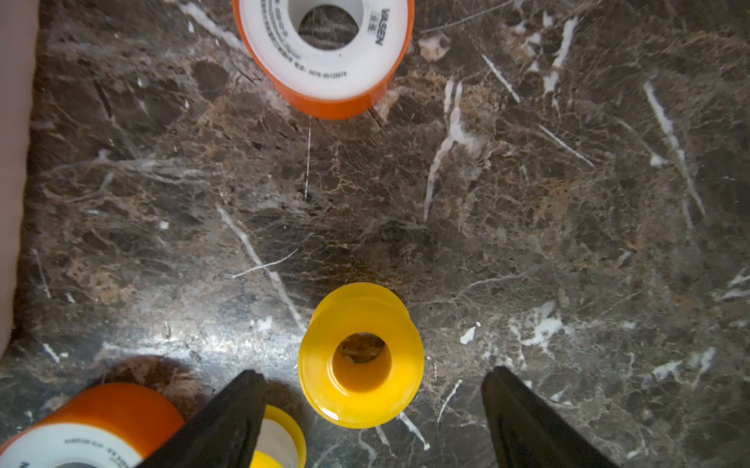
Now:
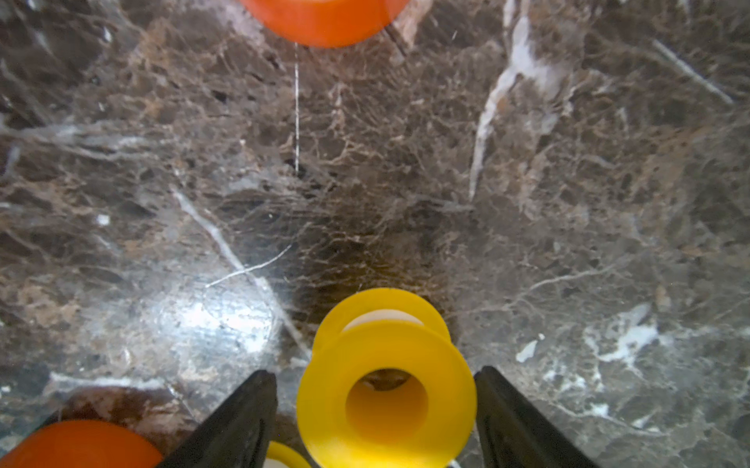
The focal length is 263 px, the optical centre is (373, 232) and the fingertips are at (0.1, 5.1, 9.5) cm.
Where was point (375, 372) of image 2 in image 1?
[355, 343]
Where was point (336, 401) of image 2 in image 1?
[326, 356]
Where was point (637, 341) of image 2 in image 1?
[548, 330]
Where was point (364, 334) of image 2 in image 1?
[348, 306]
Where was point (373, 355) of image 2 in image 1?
[352, 324]
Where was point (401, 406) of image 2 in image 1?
[371, 368]
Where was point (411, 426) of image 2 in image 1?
[379, 381]
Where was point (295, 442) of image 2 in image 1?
[289, 407]
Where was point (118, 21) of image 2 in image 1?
[195, 96]
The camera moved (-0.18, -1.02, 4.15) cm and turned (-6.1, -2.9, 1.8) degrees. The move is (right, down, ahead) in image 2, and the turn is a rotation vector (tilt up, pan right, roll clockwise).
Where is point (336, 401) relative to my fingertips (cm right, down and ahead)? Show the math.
In image 1: (326, 356)
Lens distortion: small
Without the rotation = (326, 356) rotated by (6.1, 2.9, -1.8) degrees = (345, 324)
Shift in y = 324 - 401 = -77 px
Pixels from centre = 324 - 232 = 92 px
Depth = (focal length * move down - pixels from centre * move ahead) / shift = (263 * (-1.02) - 92 * 4.15) / (-77) = (-268.26 - 381.8) / (-77) = -650.06 / (-77) = 8.4 cm
Right of the camera ~ -1.2 cm
Down from the camera ~ 5.1 cm
From the fingertips = (right, down, depth) - fingertips = (-1.2, 5.1, 8.4) - (0.1, 5.1, 9.5) = (-1.3, 0.0, -1.1) cm
Between the fingers? yes
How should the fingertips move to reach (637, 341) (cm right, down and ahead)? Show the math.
In image 1: (548, 330)
Lens distortion: small
Without the rotation = (548, 330) rotated by (6.1, 2.9, -1.8) degrees = (564, 296)
Shift in x = 564 - 637 = -73 px
Pixels from centre = 564 - 373 = 191 px
Depth = (focal length * move right - pixels from centre * move ahead) / shift = (263 * (-0.18) - 191 * 4.15) / (-73) = (-47.34 - 792.65) / (-73) = -839.99 / (-73) = 11.5 cm
Right of the camera ~ 11.6 cm
Down from the camera ~ 4.5 cm
From the fingertips = (right, down, depth) - fingertips = (11.6, 4.5, 11.5) - (0.1, 5.1, 9.5) = (11.5, -0.6, 2.0) cm
Between the fingers? no
